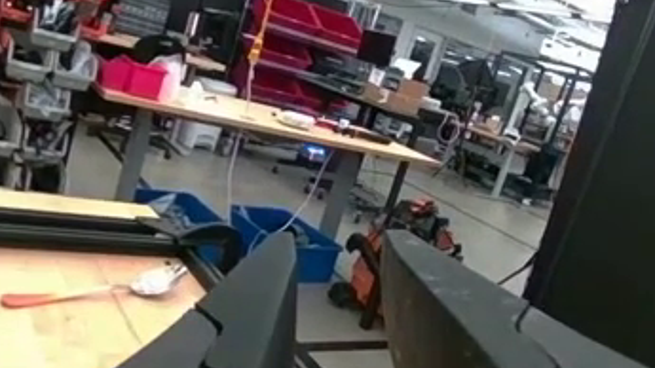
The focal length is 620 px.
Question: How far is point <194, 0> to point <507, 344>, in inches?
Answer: 183.9 inches

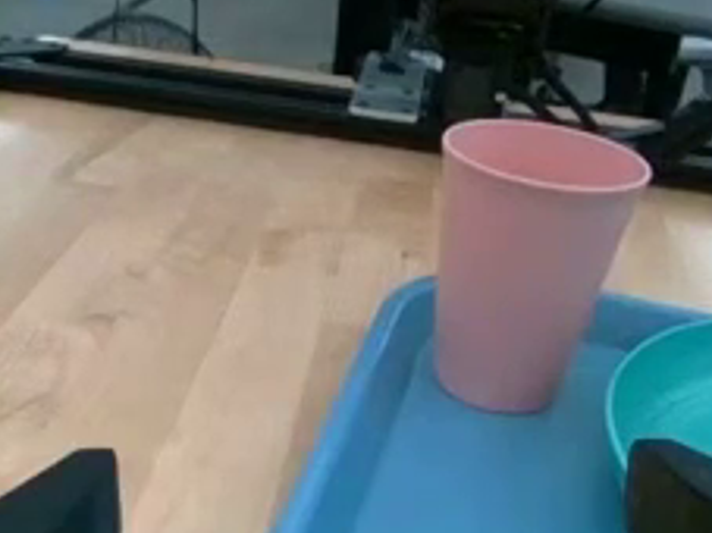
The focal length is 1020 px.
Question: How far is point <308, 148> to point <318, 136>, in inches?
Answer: 1.2 inches

